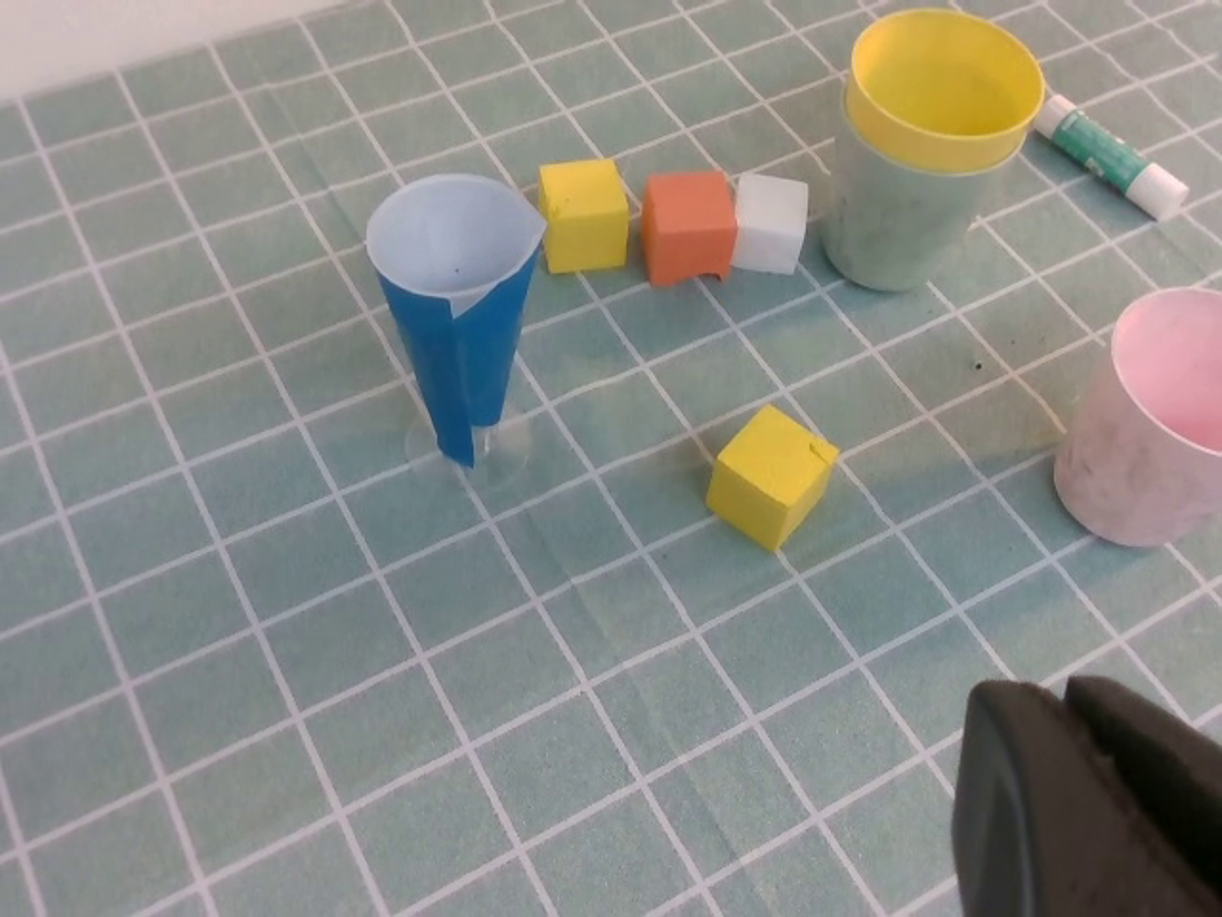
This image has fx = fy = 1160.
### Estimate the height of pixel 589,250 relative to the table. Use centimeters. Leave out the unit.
1.9

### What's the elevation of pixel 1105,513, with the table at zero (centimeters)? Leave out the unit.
1.8

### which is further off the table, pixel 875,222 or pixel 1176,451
pixel 1176,451

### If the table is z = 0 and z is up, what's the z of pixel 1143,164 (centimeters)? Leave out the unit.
1.6

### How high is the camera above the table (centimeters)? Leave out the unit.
41.0

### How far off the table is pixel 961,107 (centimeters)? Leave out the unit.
7.5

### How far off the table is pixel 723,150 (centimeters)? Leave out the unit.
0.0

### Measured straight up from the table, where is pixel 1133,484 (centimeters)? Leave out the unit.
5.1

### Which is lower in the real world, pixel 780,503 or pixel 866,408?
pixel 866,408

